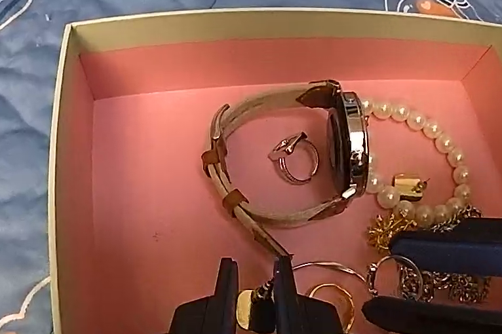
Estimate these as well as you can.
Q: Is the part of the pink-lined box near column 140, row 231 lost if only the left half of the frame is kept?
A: no
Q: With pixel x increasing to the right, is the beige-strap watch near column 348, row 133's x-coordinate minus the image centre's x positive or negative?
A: positive
